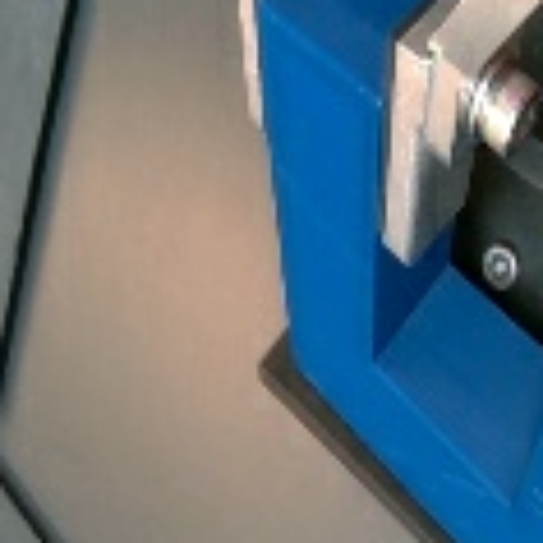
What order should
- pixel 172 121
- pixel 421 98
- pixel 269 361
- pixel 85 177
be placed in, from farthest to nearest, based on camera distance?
pixel 85 177, pixel 172 121, pixel 269 361, pixel 421 98

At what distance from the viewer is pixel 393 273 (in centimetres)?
15.8

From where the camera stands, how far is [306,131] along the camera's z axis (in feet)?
0.47

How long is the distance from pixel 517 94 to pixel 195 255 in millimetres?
184

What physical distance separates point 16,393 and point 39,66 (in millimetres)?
123

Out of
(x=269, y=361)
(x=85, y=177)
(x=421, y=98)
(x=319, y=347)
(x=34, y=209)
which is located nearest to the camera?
(x=421, y=98)

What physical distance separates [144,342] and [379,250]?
0.558 feet

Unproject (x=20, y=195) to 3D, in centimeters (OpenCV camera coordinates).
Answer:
(-10.9, -2.5, 32.1)

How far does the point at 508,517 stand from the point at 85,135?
0.715 ft

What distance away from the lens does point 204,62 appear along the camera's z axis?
267 millimetres

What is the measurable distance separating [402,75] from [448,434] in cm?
7.4

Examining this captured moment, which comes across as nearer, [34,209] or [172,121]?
[172,121]

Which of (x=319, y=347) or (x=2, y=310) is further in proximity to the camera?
(x=2, y=310)

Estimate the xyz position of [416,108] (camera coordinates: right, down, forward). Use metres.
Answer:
(0.023, -0.020, 0.115)

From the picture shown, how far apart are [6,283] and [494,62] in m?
0.28

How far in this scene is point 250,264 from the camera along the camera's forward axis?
10.35 inches

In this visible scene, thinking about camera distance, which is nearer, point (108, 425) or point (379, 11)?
point (379, 11)

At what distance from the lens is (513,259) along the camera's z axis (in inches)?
7.61

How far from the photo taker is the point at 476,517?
16.8cm

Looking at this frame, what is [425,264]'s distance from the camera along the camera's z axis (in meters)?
0.17

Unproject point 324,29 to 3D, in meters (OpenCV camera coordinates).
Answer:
(0.010, -0.032, 0.128)

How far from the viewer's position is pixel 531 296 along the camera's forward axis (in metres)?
0.20

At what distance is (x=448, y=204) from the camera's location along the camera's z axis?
13.6 cm
